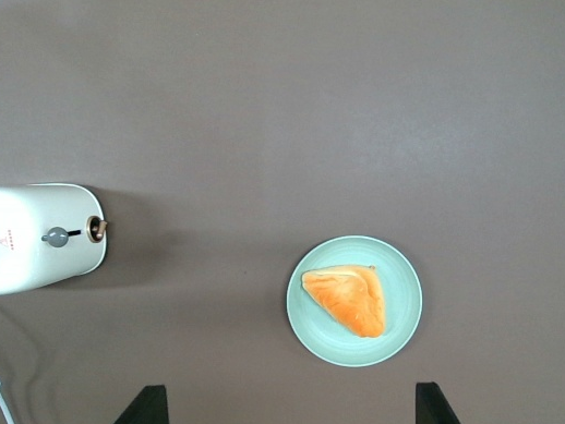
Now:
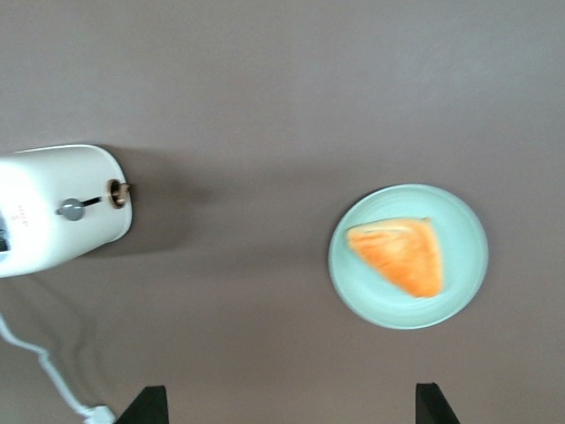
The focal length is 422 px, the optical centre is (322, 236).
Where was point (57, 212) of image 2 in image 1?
[42, 238]
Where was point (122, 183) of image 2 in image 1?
[102, 220]
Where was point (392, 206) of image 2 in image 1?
[342, 254]
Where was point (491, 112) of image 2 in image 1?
[425, 181]
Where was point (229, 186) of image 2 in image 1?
[199, 230]
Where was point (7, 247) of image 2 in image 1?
out of view
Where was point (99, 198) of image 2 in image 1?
[80, 231]
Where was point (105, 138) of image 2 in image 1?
[89, 180]
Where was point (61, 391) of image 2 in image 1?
out of view
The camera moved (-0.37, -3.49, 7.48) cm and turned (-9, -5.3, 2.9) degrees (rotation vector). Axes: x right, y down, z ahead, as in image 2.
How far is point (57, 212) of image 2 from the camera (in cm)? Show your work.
Same point in image 1: (42, 238)
Lens distortion: small
Without the rotation = (42, 238) rotated by (9, 5.3, -2.9) degrees = (92, 186)
Disparity in x = 92 - 57 = 35 px
Pixels from centre = 92 - 322 = -230 px
Depth = (focal length * move right - pixels from centre * move ahead) / disparity = (422 * (-0.37) - (-230) * 7.48) / 35 = (-156.14 - (-1720.4)) / 35 = 1564.26 / 35 = 44.7 cm
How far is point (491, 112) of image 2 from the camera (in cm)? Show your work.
Same point in image 1: (425, 181)
Lens distortion: small
Without the rotation = (425, 181) rotated by (9, 5.3, -2.9) degrees = (467, 102)
Disparity in x = 467 - 491 = -24 px
Pixels from centre = 467 - 322 = 145 px
Depth = (focal length * move right - pixels from centre * move ahead) / disparity = (422 * (-0.37) - 145 * 7.48) / (-24) = (-156.14 - 1084.6) / (-24) = -1240.74 / (-24) = 51.7 cm
